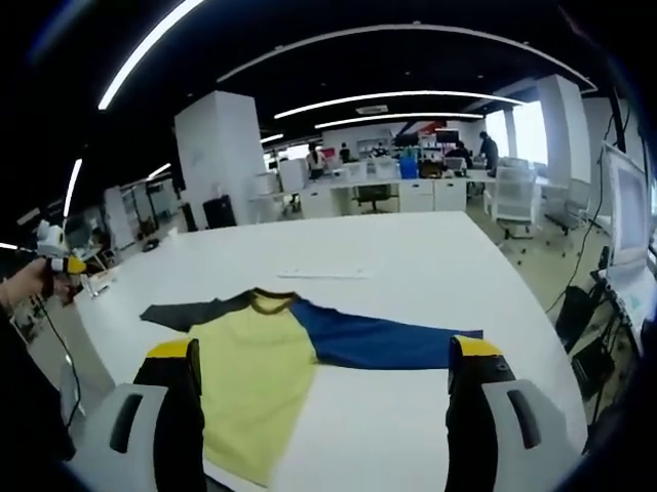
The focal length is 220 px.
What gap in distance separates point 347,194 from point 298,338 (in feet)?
9.59

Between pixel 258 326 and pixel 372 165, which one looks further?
pixel 372 165

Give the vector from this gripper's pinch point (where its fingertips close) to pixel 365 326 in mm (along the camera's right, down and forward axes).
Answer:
(71, 104, 280)

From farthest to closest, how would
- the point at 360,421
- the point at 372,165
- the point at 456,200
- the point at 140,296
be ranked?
the point at 372,165 > the point at 456,200 > the point at 140,296 > the point at 360,421

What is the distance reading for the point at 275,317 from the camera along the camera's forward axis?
1.580 ft

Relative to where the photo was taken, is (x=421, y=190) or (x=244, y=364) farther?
(x=421, y=190)

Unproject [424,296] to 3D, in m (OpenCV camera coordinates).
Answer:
(0.233, 0.117, 0.461)

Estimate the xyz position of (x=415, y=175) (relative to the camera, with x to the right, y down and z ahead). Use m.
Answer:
(1.040, -0.811, 2.248)

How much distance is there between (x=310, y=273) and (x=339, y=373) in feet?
1.24

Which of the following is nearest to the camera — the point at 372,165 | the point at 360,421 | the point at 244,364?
the point at 360,421

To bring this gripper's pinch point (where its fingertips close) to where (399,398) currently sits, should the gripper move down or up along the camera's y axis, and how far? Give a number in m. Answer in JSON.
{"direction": "down", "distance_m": 0.170}

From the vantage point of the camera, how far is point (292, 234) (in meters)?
1.05

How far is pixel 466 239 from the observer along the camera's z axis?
0.68 m

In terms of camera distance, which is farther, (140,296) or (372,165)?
(372,165)

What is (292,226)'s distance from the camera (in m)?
1.19

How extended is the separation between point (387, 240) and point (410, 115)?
6.52 m

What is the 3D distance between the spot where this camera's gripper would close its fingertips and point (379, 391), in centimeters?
23.3

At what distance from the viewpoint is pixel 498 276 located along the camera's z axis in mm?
442

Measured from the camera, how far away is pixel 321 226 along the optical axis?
43.06 inches

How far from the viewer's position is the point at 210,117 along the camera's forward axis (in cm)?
244.4

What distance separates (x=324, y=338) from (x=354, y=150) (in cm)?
665.4

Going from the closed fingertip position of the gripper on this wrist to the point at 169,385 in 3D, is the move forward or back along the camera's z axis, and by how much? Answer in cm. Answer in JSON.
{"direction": "back", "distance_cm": 7.2}

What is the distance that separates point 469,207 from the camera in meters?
3.27

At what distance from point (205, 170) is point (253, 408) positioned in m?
3.38

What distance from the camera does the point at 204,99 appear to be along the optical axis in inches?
92.05

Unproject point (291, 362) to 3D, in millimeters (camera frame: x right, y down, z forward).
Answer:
(-60, 208, 348)

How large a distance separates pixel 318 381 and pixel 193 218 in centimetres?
390.2
